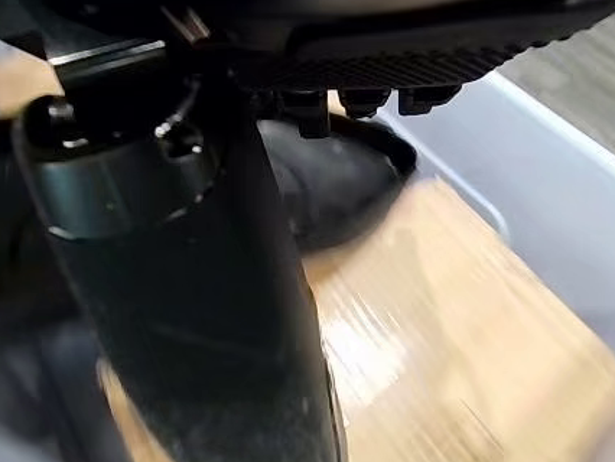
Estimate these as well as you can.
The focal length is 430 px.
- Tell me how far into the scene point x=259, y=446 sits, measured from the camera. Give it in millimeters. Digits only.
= 96
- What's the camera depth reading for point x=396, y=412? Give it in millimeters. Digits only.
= 255
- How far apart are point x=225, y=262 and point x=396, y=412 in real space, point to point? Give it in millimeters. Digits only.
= 217
